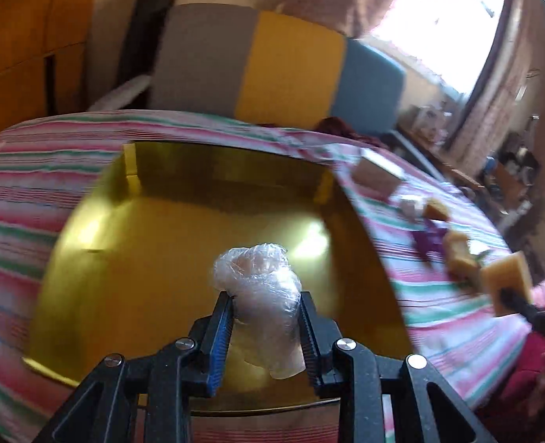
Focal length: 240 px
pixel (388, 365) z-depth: 0.067 metres
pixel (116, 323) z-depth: 0.151 metres
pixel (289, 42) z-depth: 0.778 metres
